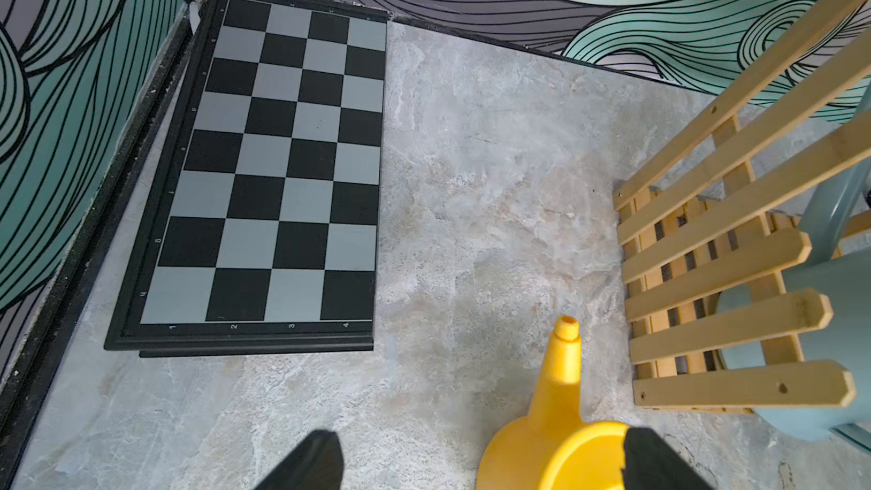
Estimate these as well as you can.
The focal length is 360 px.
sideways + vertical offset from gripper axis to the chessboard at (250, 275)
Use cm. left 16.3, down 4.7
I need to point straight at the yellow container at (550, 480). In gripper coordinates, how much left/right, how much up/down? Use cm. right 3.6, down 10.4
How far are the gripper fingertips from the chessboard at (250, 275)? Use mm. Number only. 230
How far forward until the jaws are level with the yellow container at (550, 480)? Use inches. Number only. 2.1
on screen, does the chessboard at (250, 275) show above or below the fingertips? above
